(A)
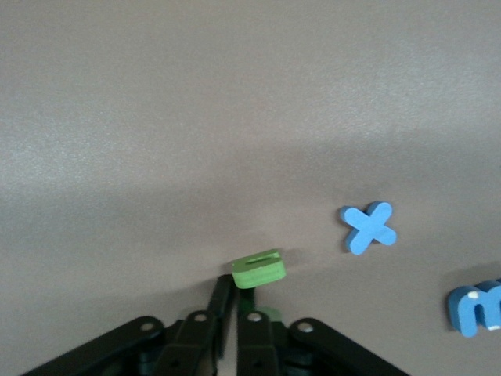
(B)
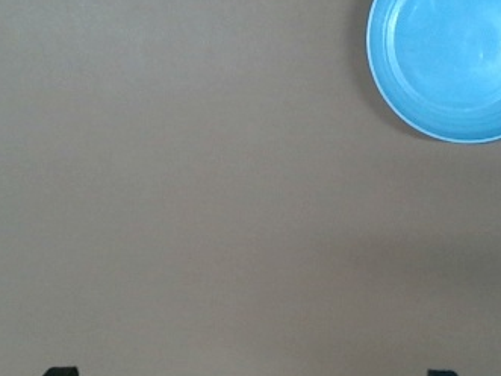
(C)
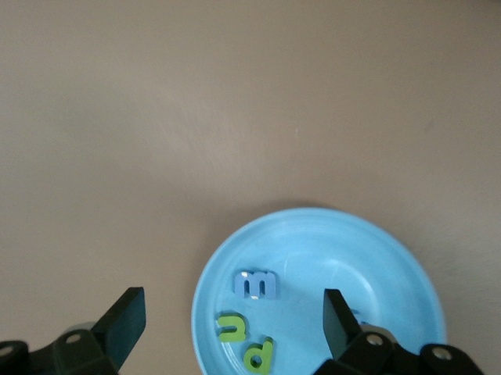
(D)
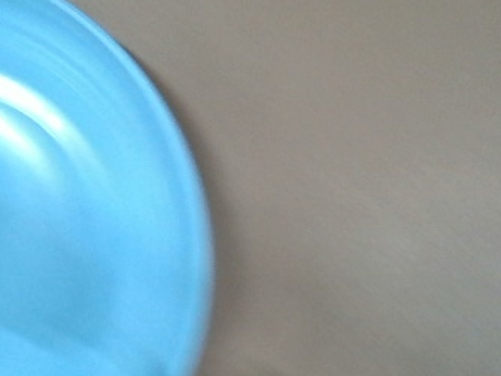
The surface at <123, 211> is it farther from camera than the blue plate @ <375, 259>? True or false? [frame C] True
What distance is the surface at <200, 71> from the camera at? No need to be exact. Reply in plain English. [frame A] Seen from the camera, the surface at <200, 71> lies at a depth of 14 cm.
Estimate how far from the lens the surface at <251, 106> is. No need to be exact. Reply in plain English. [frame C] The range from the camera to the surface at <251, 106> is 28 cm.
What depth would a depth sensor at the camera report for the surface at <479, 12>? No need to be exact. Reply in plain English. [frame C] From where the picture was taken, the surface at <479, 12> is about 25 cm away.
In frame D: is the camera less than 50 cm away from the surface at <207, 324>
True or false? True
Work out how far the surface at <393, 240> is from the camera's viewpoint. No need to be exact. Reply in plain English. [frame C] The z-distance from the camera to the surface at <393, 240> is 23 cm.
